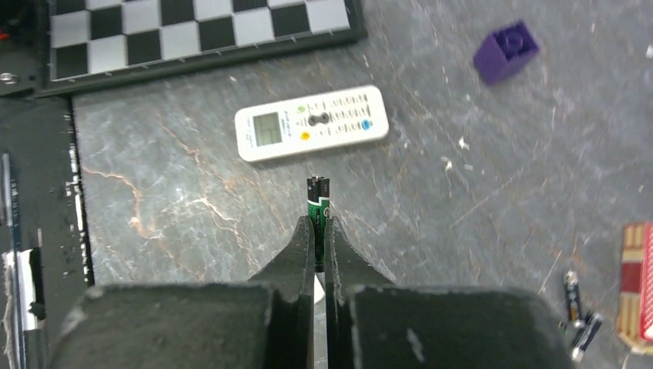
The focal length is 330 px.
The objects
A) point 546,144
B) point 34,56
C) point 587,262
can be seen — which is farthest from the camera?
point 34,56

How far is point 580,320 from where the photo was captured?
260 mm

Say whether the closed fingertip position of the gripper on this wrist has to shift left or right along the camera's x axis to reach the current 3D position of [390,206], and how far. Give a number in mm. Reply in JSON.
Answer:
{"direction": "right", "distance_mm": 60}

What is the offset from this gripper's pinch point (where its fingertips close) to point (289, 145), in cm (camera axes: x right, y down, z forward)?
(-2.8, -5.1, 13.6)

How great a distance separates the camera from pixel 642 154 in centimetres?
29.3

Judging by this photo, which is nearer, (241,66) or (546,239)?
(546,239)

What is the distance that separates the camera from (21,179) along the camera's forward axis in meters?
0.312

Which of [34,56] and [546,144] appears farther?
[34,56]

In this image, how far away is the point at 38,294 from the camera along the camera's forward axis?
289 mm

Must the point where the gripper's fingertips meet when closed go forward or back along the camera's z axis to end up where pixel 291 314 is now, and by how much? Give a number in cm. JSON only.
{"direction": "back", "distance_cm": 10.4}

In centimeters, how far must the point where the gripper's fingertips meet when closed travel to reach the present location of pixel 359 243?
14.6

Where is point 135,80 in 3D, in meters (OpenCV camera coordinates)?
(-0.180, -0.101, 0.315)

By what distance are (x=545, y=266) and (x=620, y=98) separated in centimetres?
17.4

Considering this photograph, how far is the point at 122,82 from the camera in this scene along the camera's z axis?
0.315m

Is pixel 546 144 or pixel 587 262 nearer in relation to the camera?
pixel 587 262

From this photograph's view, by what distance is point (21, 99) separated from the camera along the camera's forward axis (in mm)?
328

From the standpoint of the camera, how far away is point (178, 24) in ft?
1.043

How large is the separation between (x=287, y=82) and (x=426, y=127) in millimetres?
139

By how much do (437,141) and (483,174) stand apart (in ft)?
0.165

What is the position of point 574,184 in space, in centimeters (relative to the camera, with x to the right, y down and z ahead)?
(22.0, -0.1, 29.0)

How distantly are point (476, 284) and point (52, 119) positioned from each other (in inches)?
16.63

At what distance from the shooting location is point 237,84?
324mm

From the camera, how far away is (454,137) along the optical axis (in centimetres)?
30.4

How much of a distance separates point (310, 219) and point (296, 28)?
0.239 metres

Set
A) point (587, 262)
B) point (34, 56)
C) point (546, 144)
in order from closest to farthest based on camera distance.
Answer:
point (587, 262) < point (546, 144) < point (34, 56)

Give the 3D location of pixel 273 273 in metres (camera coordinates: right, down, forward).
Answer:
(-0.013, 0.022, 0.084)

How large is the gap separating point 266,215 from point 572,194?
26.9 cm
